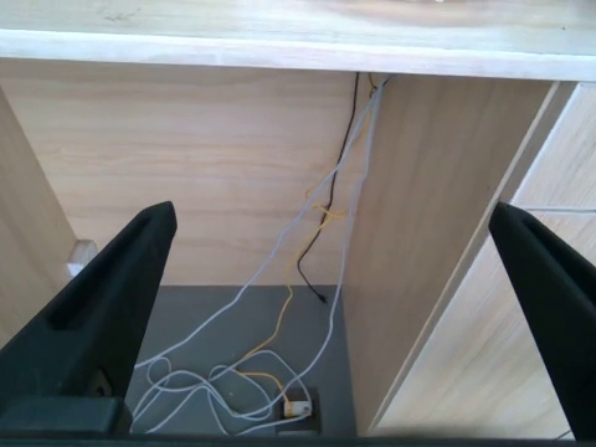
- Does point (x=260, y=119) appear closer to the camera than point (x=514, y=93) in this picture? Reply YES or NO.
- NO
- Estimate the distance from the camera to point (x=589, y=133). Roughly is fine. Say it as you would aloud.
- twelve inches
- Find the distance between point (x=401, y=37) and point (x=589, y=133). Roughly is fine. Say it as you would aloud.
- six inches
- Distance between point (x=260, y=119) and point (x=514, y=93) please
Roughly is fine. Say it as you would aloud.
- twenty-three inches
- How much distance lies between point (x=334, y=200) and point (x=388, y=63), point to point? Roughly is fine. Say it as you would aloud.
- thirty inches
- Point (x=104, y=340) nearer to the lens than point (x=401, y=37)? Reply YES or NO.
- YES
